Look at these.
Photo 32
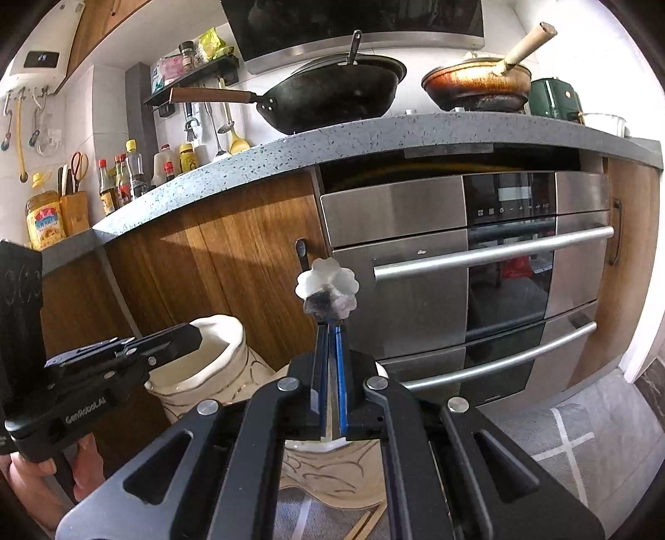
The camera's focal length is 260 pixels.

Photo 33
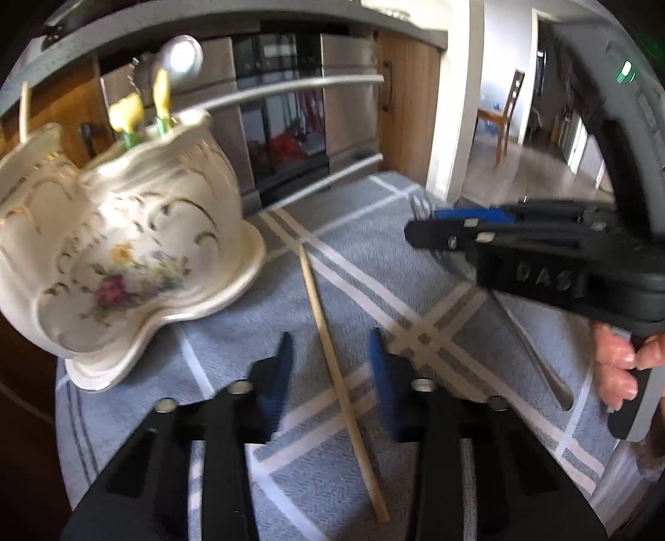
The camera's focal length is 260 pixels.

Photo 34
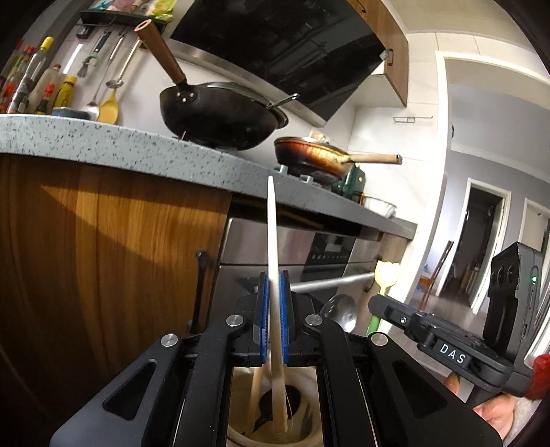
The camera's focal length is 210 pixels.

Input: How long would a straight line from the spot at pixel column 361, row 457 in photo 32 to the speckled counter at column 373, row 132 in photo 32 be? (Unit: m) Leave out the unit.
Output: 0.31
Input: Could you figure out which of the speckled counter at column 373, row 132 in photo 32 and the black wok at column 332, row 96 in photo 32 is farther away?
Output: black wok
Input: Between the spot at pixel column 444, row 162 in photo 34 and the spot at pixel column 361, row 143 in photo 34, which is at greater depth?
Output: spot at pixel column 361, row 143 in photo 34
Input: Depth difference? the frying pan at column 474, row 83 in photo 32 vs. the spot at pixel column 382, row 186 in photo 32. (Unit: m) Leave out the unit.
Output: 0.07
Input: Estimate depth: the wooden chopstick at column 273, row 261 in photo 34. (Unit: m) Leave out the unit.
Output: 0.14
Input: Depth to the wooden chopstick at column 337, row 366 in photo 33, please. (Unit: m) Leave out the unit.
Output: 0.14
